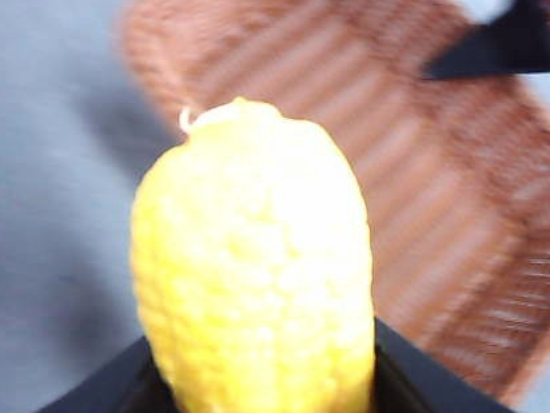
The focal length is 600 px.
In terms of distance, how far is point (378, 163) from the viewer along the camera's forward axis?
18.17 inches

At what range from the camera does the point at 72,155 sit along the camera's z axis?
0.452 meters

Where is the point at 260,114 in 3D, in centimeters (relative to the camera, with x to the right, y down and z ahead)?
(-0.2, -1.5, 10.0)

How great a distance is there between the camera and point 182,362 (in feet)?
0.315

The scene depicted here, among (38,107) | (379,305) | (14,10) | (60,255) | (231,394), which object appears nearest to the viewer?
(231,394)

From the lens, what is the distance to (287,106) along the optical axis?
466 millimetres

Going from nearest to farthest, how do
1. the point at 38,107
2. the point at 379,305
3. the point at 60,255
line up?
the point at 60,255, the point at 379,305, the point at 38,107

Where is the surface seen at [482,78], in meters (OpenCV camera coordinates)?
(0.139, -0.086, 0.410)

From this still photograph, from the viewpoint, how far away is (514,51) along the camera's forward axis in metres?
0.377

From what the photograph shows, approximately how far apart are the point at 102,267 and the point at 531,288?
0.291 metres

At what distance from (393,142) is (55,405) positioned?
0.405 metres

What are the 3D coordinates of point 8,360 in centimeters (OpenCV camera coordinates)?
(-15.7, 9.1, 35.8)

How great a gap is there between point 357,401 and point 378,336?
18mm

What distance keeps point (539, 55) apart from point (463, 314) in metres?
0.184

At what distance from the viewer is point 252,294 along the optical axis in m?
0.089

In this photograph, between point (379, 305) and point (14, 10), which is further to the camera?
point (14, 10)

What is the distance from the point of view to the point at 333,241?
0.092m

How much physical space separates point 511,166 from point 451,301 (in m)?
0.109

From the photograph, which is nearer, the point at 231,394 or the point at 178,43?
the point at 231,394

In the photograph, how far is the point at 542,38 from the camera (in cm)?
35.5

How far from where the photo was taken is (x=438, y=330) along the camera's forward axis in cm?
43.4

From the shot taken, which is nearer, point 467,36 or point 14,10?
point 467,36

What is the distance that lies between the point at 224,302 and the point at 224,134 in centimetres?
2.6
